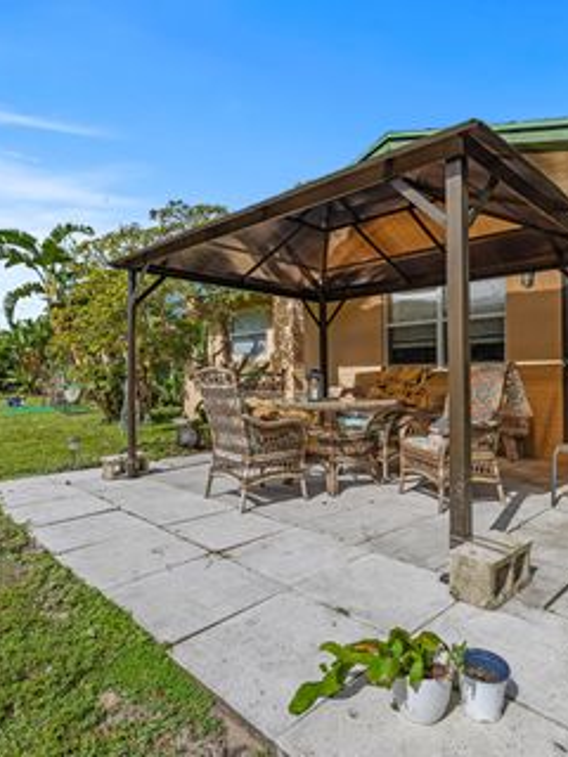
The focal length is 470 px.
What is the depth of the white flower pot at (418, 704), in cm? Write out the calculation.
Opposite edges: (392, 701), (450, 701)
True size ≈ 20.4 cm
Size in the image = 450 - 392 = 58 px
Distance from the camera = focal length * true size / size in the image = 470 * 20.4 / 58 = 165.3 cm
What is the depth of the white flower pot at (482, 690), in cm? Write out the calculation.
Opposite edges: (484, 649), (484, 723)
True size ≈ 26.1 cm
Size in the image = 723 - 649 = 74 px
Distance from the camera = focal length * true size / size in the image = 470 * 26.1 / 74 = 165.8 cm
